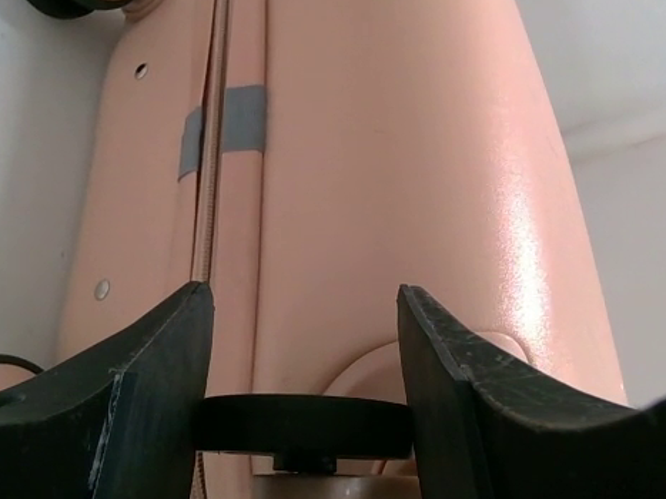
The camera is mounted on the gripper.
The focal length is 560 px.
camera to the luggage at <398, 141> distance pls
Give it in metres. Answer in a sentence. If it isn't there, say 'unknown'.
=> Relative to the camera, the luggage at <398, 141> sits at a depth of 0.202 metres.
